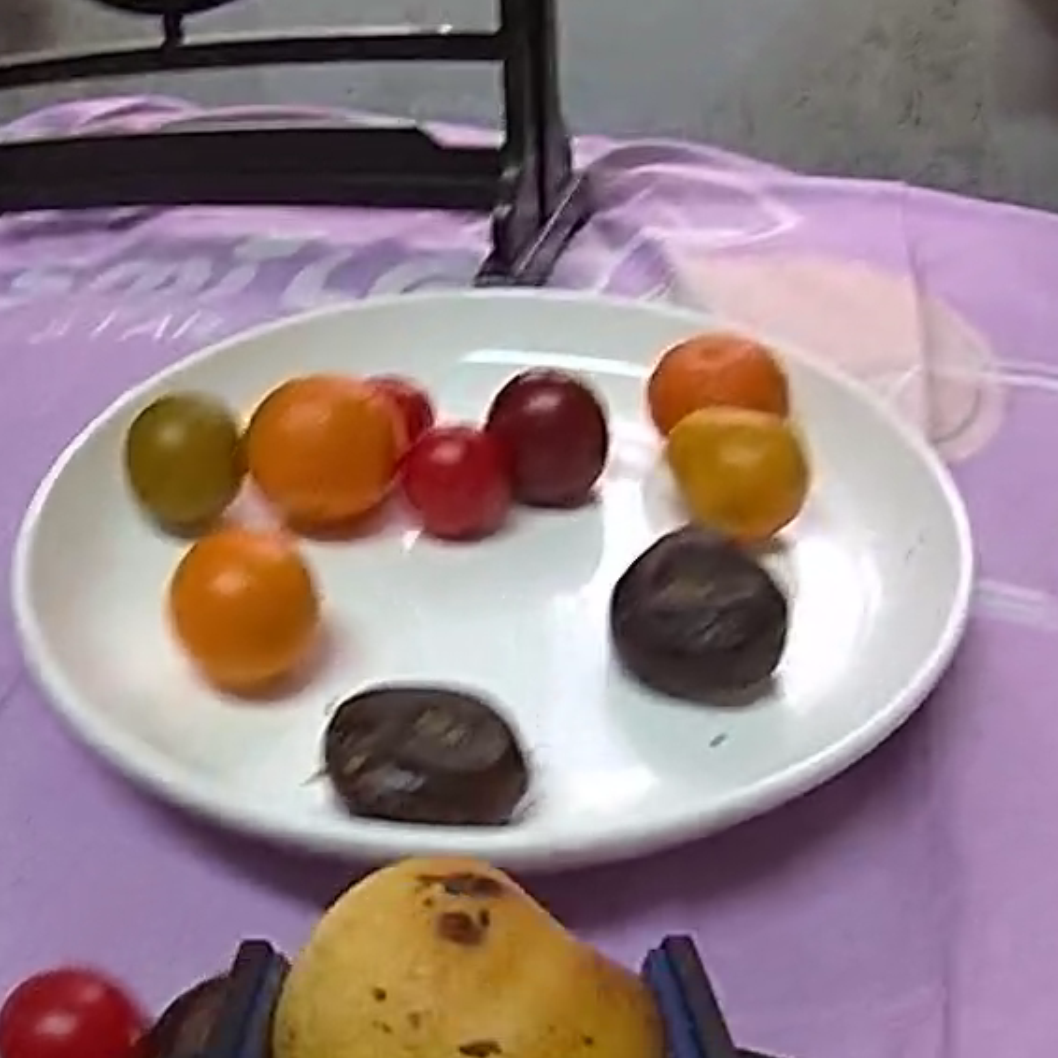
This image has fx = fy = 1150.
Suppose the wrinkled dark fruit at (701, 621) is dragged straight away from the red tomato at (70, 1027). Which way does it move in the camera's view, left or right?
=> Right.
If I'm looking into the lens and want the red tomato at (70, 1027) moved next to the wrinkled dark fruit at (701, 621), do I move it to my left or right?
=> Left.
